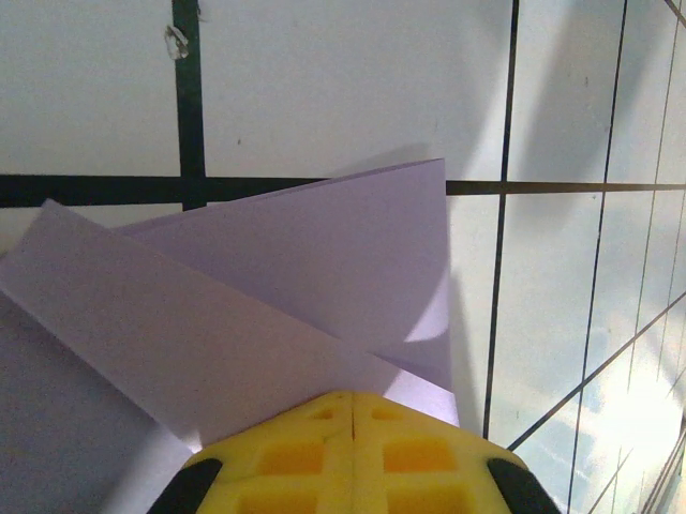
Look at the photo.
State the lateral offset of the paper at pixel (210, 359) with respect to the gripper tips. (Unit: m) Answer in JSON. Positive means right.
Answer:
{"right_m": -0.023}
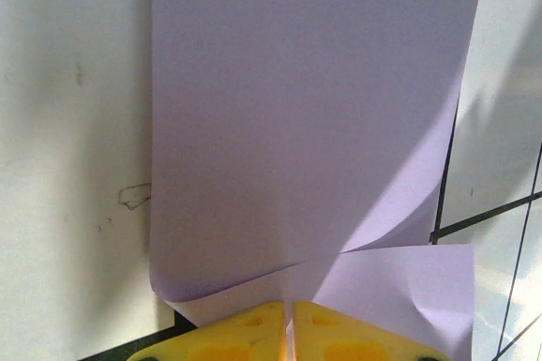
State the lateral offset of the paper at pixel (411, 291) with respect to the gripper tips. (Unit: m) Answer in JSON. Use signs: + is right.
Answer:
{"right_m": 0.042}
